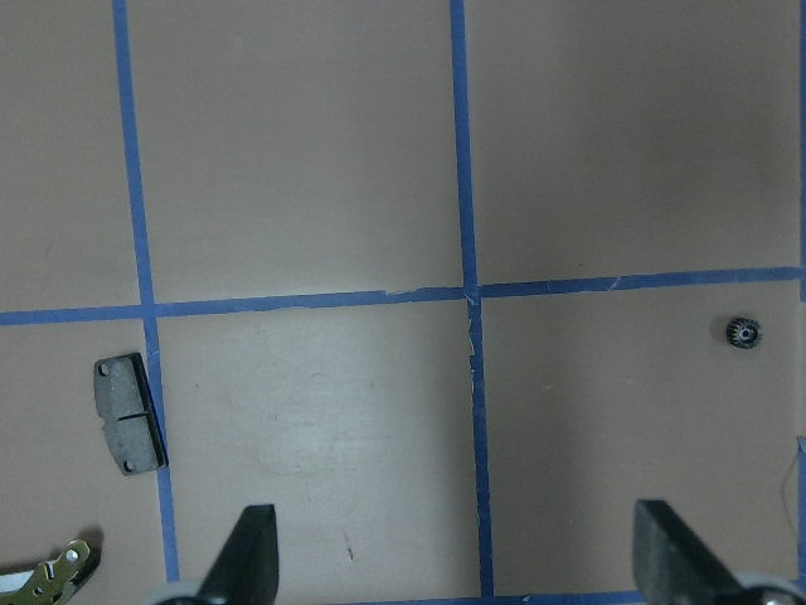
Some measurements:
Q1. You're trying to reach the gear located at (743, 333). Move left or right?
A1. right

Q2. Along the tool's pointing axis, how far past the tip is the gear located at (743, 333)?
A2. 0.267 meters

